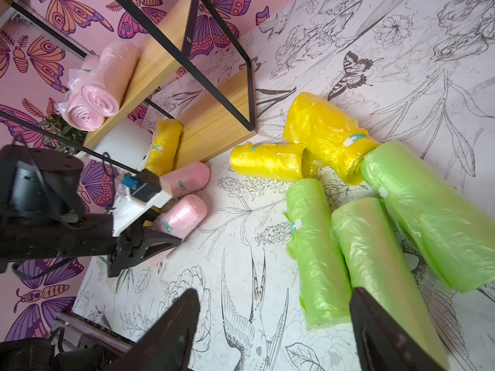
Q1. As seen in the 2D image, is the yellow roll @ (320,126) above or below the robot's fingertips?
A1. above

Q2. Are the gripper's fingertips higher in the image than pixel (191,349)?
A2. yes

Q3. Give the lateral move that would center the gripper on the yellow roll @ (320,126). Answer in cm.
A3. right by 5.7 cm

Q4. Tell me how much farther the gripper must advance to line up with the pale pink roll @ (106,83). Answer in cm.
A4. approximately 27.8 cm

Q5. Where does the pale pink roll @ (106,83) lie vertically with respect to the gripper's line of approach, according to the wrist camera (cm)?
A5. up by 7.2 cm

